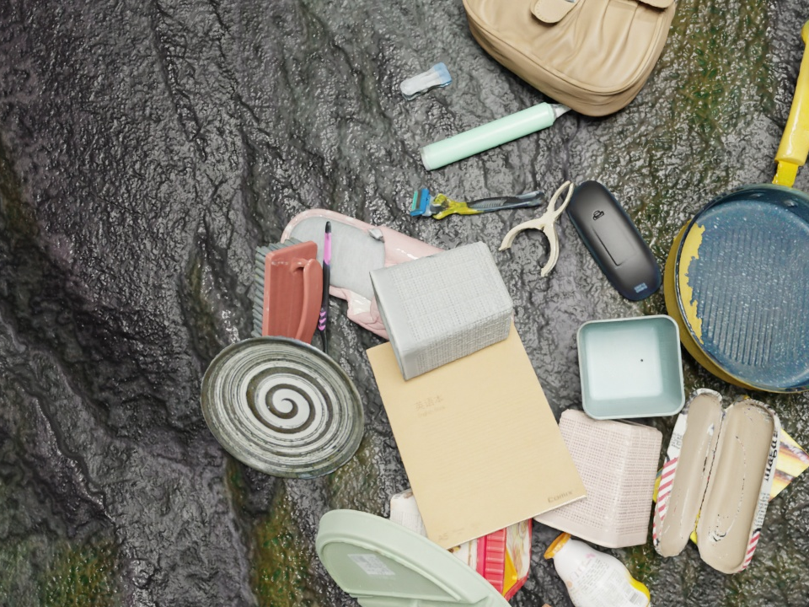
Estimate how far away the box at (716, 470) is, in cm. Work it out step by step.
Endpoints: (752, 399), (712, 568)
Real size ≈ 16.0 cm
Size in pixels = √((752 − 712)² + (568 − 399)²) = 174 px
Focal length ≈ 770 px
Distance from the camera = focal length × real size / size in pixels = 770 × 16.0 / 174 = 70.8 cm
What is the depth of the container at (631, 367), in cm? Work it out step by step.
Endpoints: (578, 367), (682, 367)
Real size ≈ 9.9 cm
Size in pixels = 682 − 578 = 104 px
Distance from the camera = focal length × real size / size in pixels = 770 × 9.9 / 104 = 73.3 cm
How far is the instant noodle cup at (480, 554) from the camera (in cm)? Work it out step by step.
Endpoints: (394, 494), (524, 583)
Real size ≈ 15.8 cm
Size in pixels = √((524 − 394)² + (583 − 494)²) = 158 px
Distance from the camera = focal length × real size / size in pixels = 770 × 15.8 / 158 = 77.0 cm
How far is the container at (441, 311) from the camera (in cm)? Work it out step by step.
Endpoints: (384, 325), (503, 282)
Real size ≈ 12.1 cm
Size in pixels = √((503 − 384)² + (325 − 282)²) = 127 px
Distance from the camera = focal length × real size / size in pixels = 770 × 12.1 / 127 = 73.4 cm
